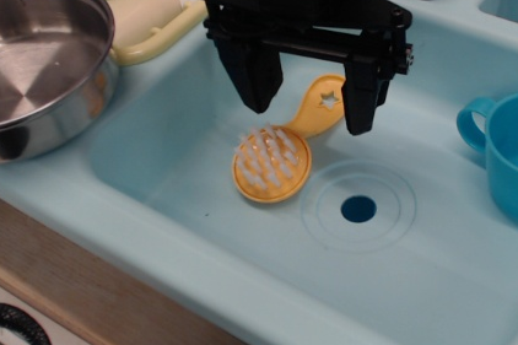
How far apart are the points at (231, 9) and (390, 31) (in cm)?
8.0
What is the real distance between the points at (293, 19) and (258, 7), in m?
0.02
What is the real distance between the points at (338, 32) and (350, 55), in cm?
1.7
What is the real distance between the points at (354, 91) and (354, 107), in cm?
1.1
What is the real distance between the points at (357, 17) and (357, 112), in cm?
4.9
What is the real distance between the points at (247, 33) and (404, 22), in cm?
7.7
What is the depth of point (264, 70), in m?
0.37
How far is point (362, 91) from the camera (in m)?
0.33
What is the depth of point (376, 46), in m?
0.32
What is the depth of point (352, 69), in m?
0.32
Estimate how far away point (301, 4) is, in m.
0.31
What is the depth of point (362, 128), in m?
0.35
